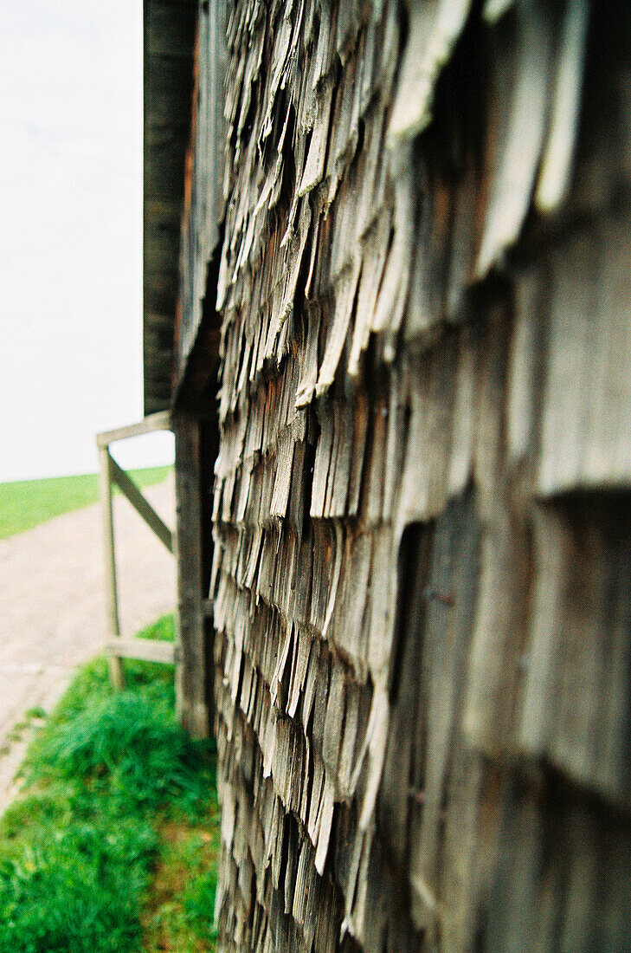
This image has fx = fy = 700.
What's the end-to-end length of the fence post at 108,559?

About 1.04m.

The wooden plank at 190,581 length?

About 1.17m.

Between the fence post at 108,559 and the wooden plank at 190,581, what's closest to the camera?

The wooden plank.

